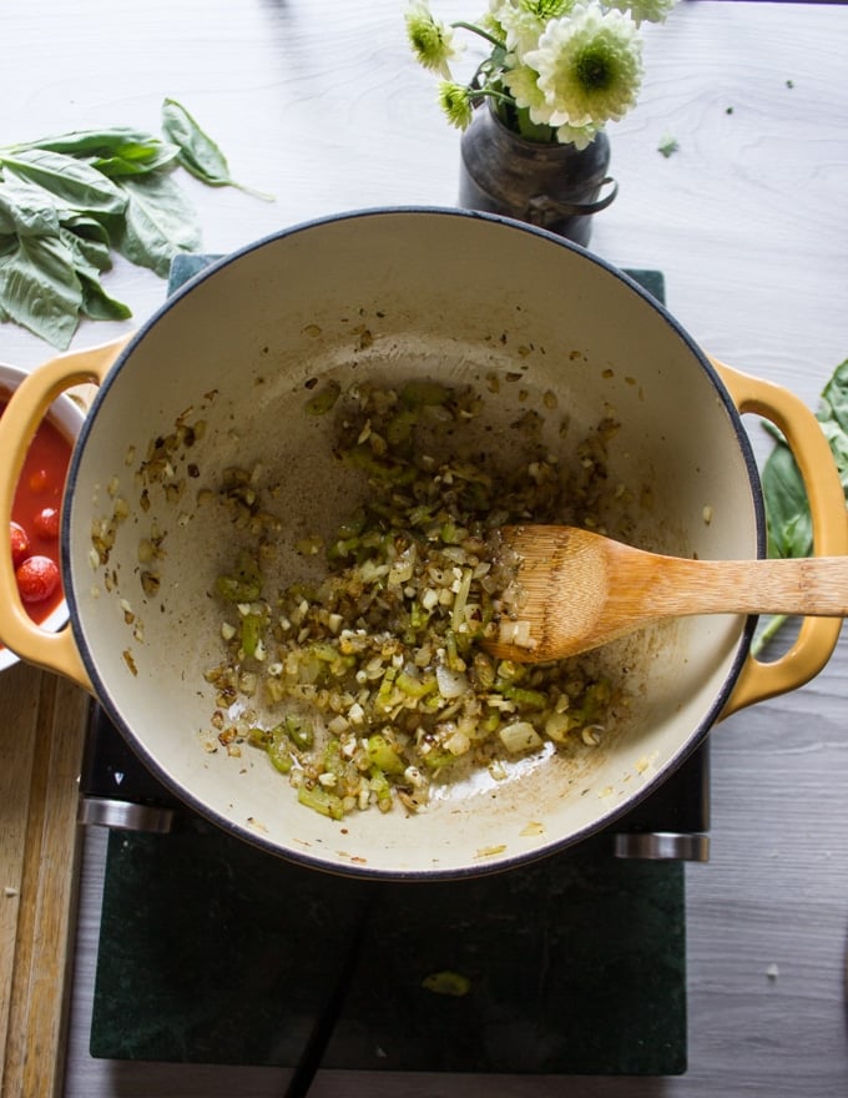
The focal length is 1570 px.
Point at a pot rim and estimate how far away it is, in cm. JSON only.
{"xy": [464, 869], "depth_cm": 60.8}
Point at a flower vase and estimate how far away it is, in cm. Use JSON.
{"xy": [534, 177], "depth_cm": 71.3}
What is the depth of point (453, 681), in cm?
74.2
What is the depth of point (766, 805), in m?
0.786
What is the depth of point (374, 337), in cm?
75.7
